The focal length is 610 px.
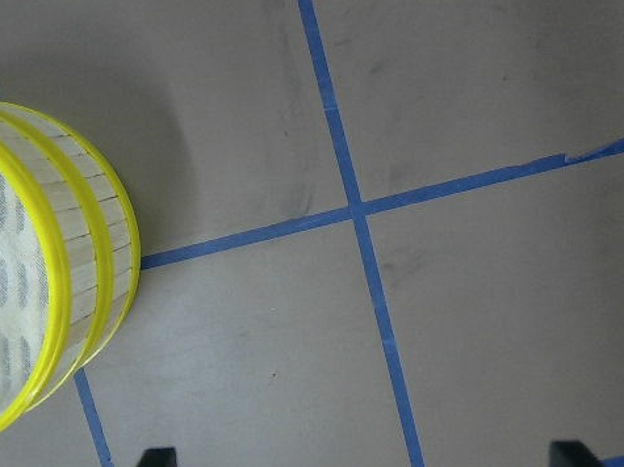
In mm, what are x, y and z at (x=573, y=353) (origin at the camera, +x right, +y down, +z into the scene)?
(196, 90, 454)

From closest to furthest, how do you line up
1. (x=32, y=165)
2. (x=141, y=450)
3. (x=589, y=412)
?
(x=32, y=165), (x=589, y=412), (x=141, y=450)

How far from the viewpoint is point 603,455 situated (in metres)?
0.465

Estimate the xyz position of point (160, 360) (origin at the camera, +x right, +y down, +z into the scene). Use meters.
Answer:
(-0.118, 0.099, 0.476)

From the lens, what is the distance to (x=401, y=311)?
457 mm

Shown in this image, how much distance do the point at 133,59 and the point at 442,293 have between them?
0.284 meters

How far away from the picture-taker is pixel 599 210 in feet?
1.428

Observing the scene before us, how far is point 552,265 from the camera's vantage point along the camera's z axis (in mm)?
444

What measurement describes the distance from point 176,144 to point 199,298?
0.117 metres

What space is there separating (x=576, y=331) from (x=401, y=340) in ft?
0.425

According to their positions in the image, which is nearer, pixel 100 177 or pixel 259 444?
pixel 100 177

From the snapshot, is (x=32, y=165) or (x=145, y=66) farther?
(x=145, y=66)

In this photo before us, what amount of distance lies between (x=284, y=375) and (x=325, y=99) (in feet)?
0.698

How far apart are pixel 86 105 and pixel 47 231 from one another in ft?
0.473

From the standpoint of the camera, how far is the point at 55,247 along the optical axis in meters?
0.342

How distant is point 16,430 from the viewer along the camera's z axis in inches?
19.46

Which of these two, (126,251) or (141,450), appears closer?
(126,251)

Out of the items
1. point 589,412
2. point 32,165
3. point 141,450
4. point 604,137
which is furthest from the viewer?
point 141,450

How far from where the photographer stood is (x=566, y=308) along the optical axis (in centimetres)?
44.8

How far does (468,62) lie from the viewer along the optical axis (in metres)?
0.425

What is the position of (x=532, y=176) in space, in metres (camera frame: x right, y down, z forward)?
(0.159, -0.041, 0.435)

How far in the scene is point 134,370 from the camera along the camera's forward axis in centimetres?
47.9

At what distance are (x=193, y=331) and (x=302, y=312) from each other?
8.6cm
